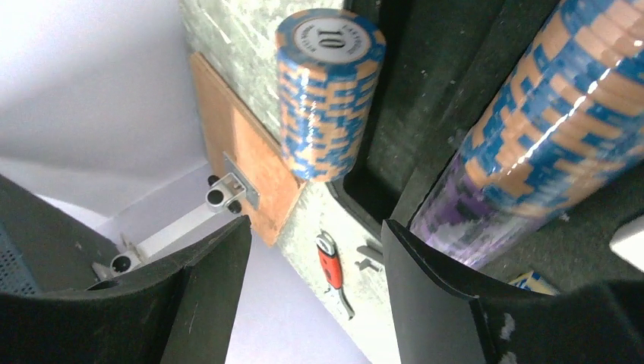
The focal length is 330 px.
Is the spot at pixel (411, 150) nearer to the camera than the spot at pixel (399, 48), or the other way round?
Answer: the spot at pixel (399, 48)
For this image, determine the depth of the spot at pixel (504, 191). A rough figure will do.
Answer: 4 in
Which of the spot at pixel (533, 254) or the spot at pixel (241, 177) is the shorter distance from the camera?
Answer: the spot at pixel (533, 254)
